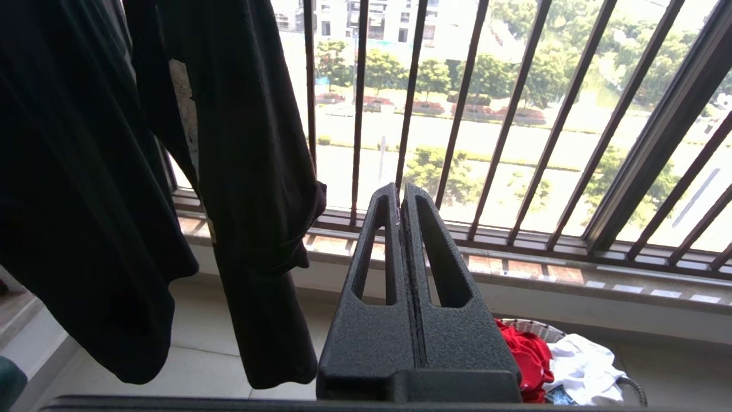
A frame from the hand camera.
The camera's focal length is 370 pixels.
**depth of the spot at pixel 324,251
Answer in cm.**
120.4 cm.

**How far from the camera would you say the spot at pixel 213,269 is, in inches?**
53.0 in.

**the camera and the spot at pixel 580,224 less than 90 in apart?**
Yes.

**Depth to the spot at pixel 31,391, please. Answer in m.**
1.081 m.

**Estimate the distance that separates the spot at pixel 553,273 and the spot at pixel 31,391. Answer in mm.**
1613 mm.

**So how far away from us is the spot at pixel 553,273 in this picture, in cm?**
117.5 cm.

